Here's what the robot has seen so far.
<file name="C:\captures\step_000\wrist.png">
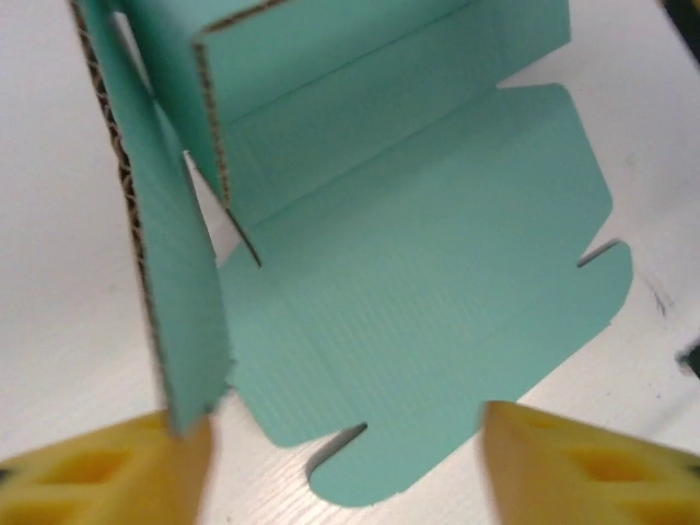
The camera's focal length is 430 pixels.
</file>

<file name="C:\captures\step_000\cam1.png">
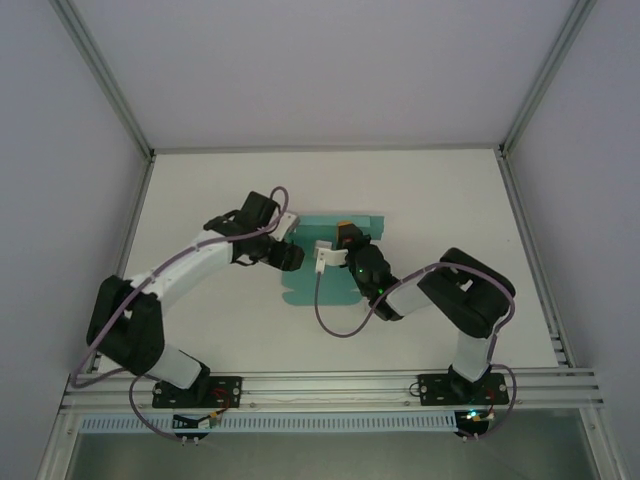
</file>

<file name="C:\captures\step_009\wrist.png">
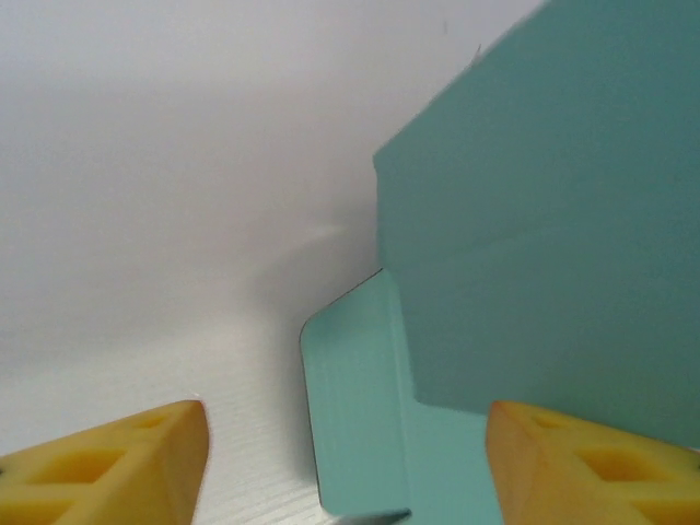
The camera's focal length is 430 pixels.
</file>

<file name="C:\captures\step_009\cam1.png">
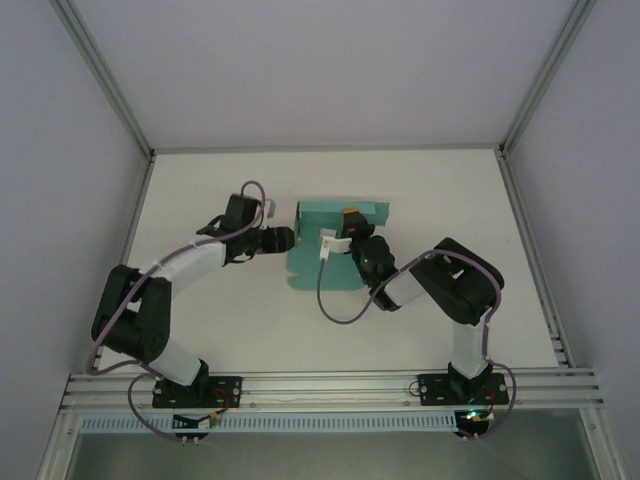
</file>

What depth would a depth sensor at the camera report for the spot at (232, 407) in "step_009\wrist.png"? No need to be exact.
0.16 m
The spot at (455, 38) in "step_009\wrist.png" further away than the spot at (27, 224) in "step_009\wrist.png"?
yes
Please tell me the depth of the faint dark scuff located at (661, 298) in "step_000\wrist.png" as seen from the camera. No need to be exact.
0.24 m
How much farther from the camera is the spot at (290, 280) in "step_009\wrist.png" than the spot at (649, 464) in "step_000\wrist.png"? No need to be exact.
0.11 m
